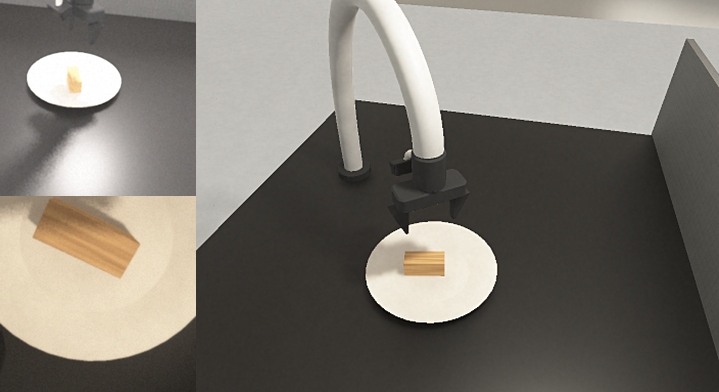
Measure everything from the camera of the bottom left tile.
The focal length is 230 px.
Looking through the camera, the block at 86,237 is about 184 millimeters away.
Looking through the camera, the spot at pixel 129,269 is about 239 millimeters away.
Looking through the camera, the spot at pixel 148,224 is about 219 millimeters away.
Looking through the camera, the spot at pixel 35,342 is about 254 millimeters away.
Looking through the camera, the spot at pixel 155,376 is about 317 millimeters away.
